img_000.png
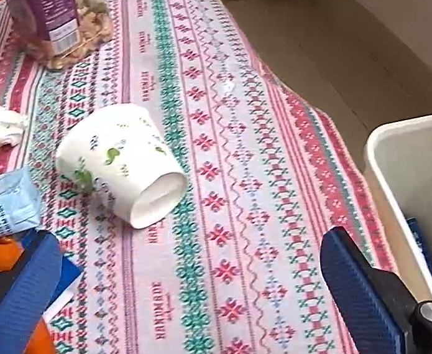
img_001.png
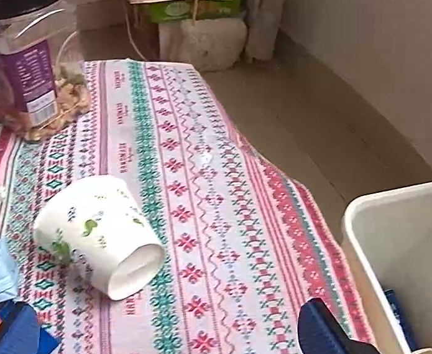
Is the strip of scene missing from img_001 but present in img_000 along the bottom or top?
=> Bottom
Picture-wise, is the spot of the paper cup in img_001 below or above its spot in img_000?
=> Below
